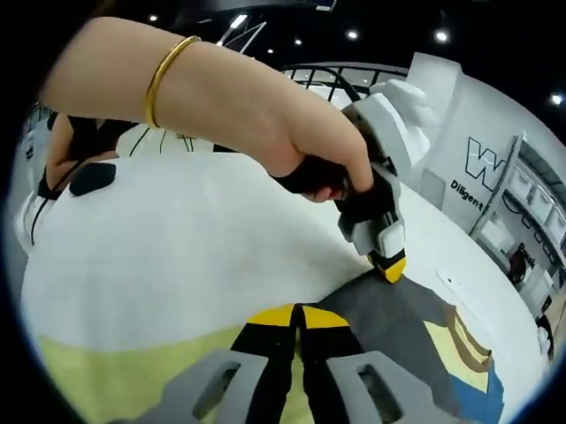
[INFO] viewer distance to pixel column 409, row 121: 10.4 cm.
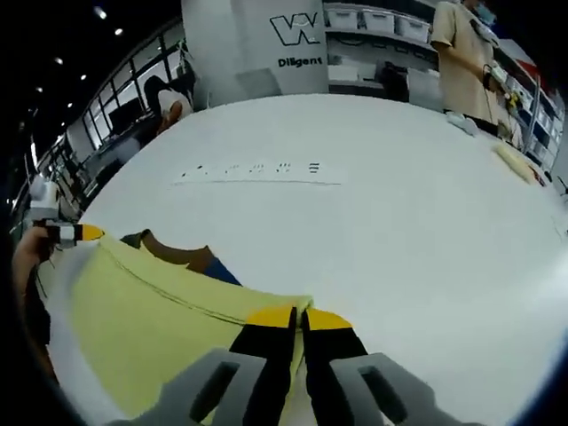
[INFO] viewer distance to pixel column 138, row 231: 20.7 cm.
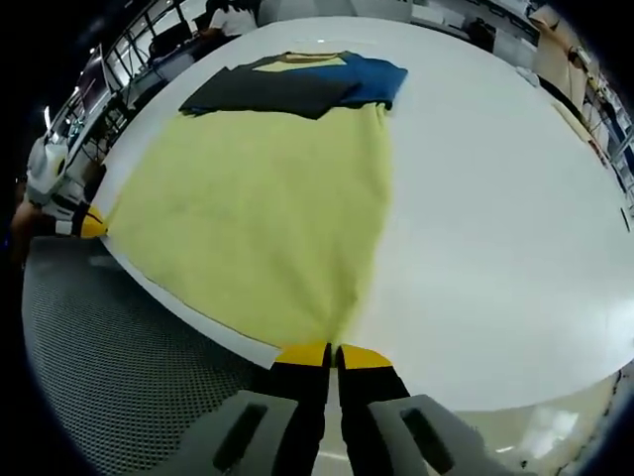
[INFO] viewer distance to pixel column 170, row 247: 14.8 cm.
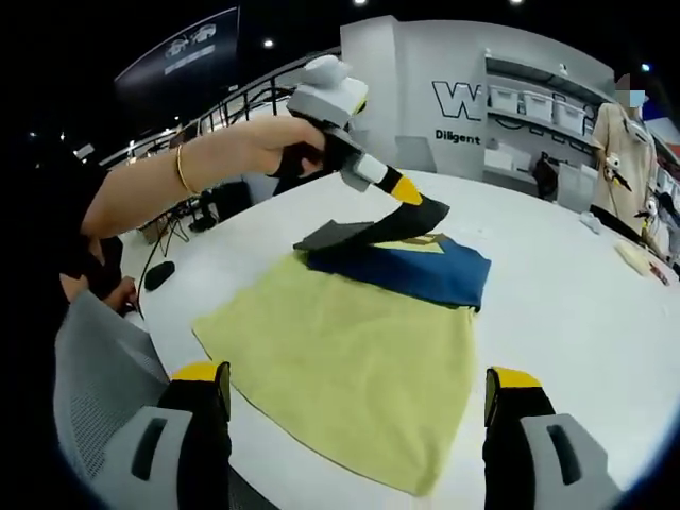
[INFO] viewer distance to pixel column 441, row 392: 19.0 cm.
